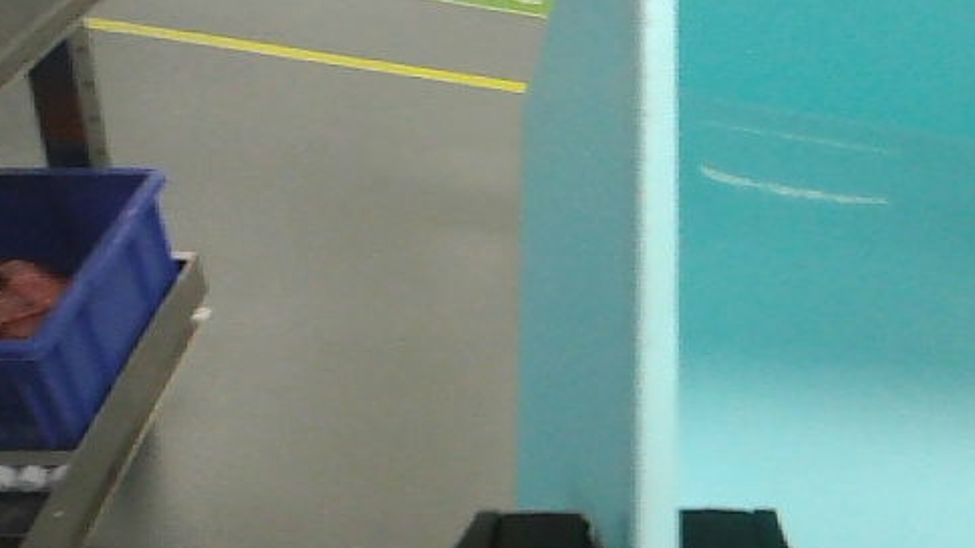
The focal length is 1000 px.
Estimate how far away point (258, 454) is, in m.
1.503
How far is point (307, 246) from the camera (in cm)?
180.8
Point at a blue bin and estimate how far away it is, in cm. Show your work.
Position in the image: (91, 226)
Endpoints: (81, 172), (81, 436)
Apparent size = 436 - 172 = 264 px
Physical size ~ 40.9 cm
Distance = focal length * physical size / apparent size = 1000 * 40.9 / 264 = 154.9 cm
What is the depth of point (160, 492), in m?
1.527
